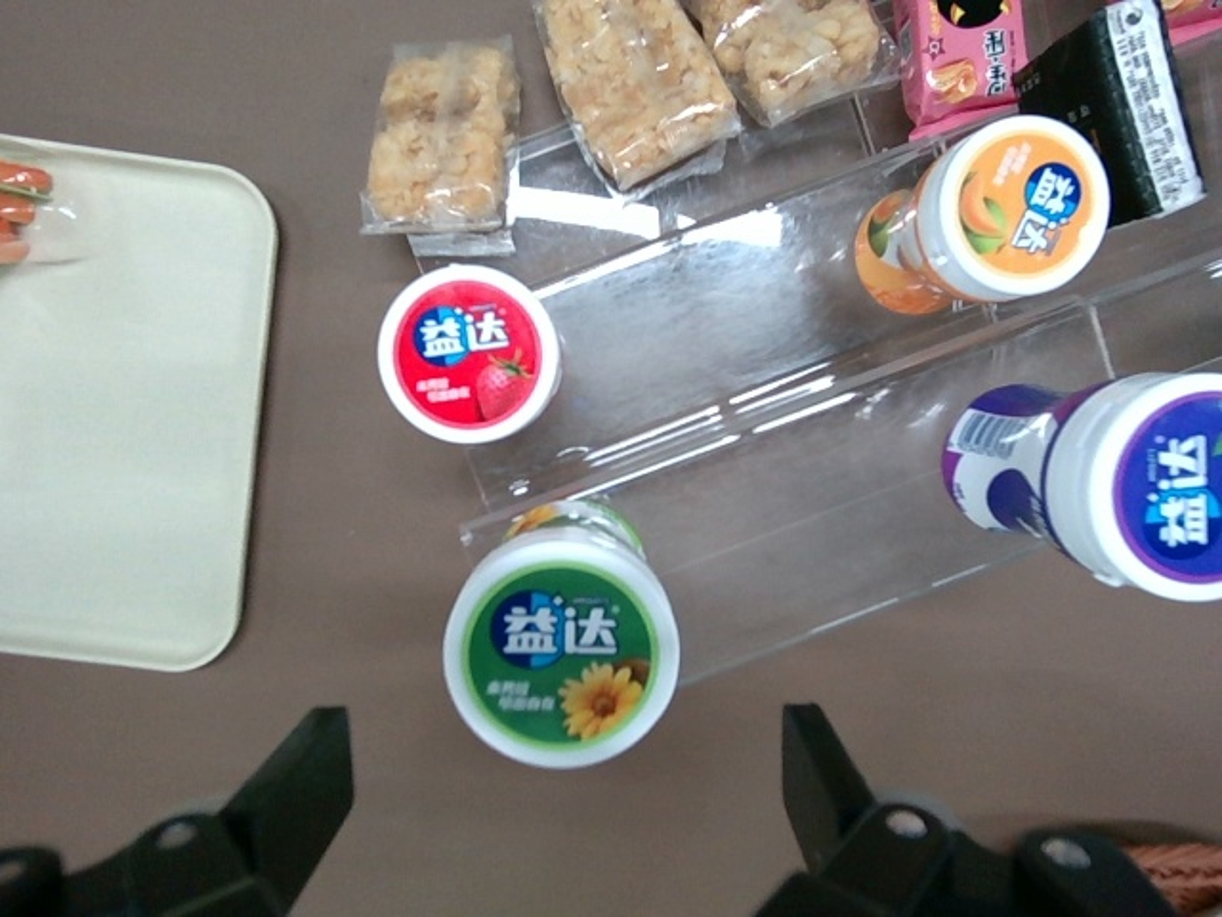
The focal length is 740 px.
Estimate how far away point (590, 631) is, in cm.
16.8
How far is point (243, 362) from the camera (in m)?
0.39
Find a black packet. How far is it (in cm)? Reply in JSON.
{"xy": [1104, 77], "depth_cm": 25.5}
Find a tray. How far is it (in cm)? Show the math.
Pixel: (134, 342)
Opposite edges: (138, 155), (138, 665)
Size in the image = 665 − 155 = 510 px
Real size ≈ 27.1 cm
Depth = focal length × real size / size in the image = 740 × 27.1 / 510 = 39.3 cm
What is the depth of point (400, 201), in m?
0.34
